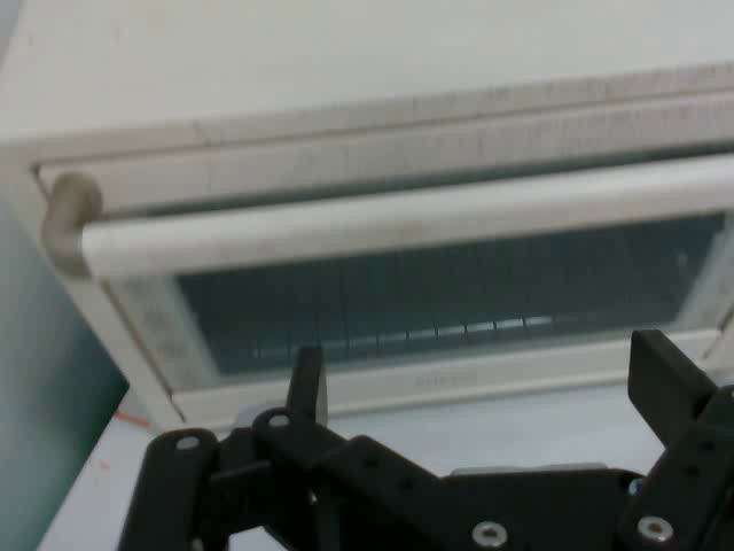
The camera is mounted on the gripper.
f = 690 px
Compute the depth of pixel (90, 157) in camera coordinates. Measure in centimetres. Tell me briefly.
Seen from the camera, pixel (90, 157) lies at a depth of 29.9 cm.

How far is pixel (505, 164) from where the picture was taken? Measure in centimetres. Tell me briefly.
From the lens, pixel (505, 164) is about 32.0 cm away.

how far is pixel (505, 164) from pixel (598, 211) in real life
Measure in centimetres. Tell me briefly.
Measured point to point, pixel (598, 211) and pixel (505, 164) are 4.8 cm apart.

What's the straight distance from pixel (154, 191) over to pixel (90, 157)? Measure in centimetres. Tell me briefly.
The Euclidean distance from pixel (154, 191) to pixel (90, 157) measures 3.0 cm.

